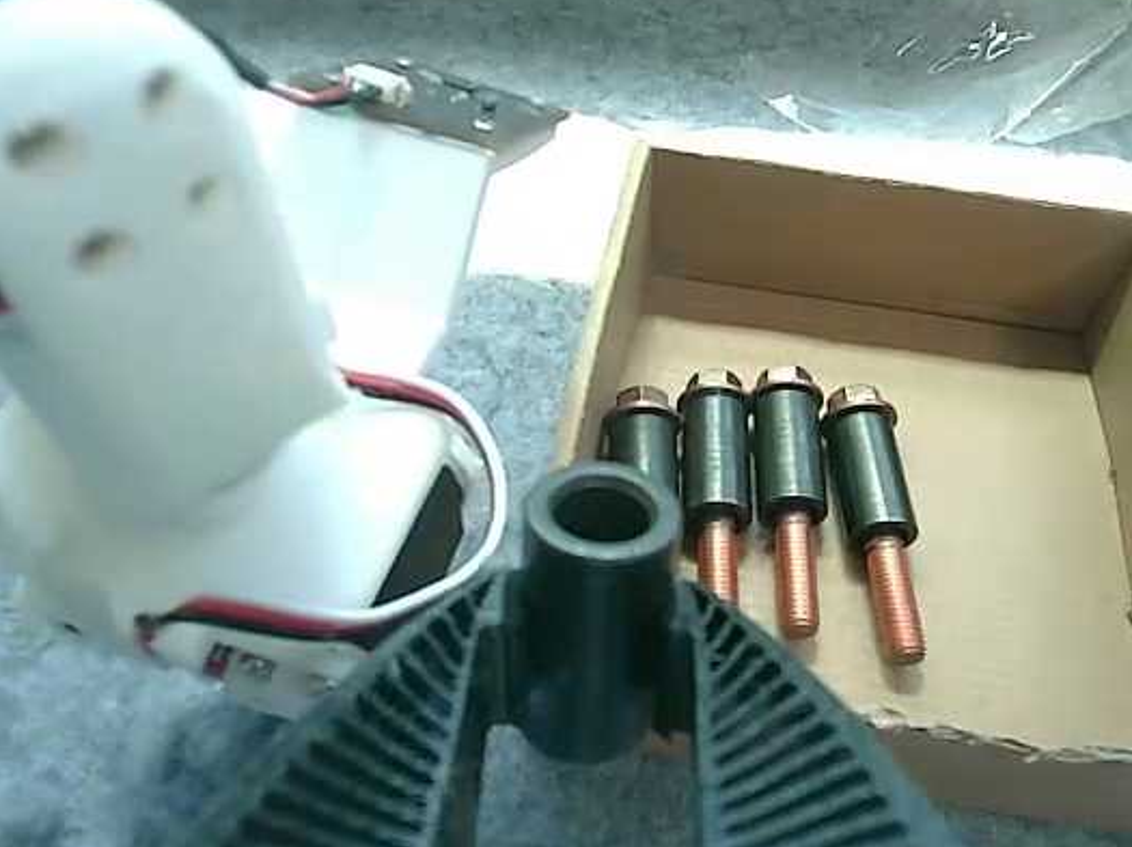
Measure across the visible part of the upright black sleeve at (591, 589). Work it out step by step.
Physical size ≈ 3.7 cm
Edge pixels: (569, 760), (608, 463)
Size in the image = sqrt((608 - 569)^2 + (760 - 463)^2) = 300 px
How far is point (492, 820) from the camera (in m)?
0.208
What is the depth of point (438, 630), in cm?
10.9
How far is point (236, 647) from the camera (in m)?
0.140
